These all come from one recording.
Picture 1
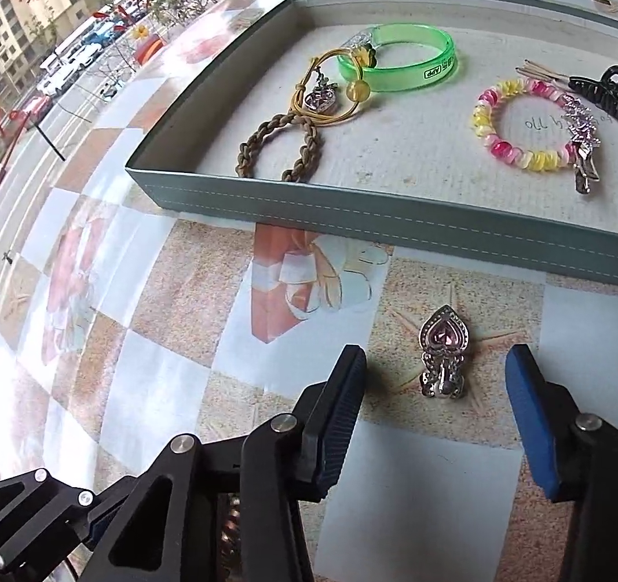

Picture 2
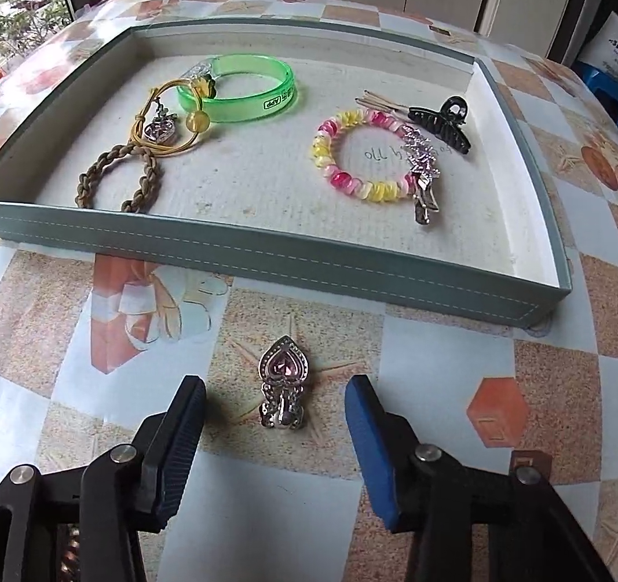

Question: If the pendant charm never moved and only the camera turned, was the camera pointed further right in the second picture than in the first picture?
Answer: Yes.

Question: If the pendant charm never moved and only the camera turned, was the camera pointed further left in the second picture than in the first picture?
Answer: No.

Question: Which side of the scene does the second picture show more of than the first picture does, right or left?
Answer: Right.

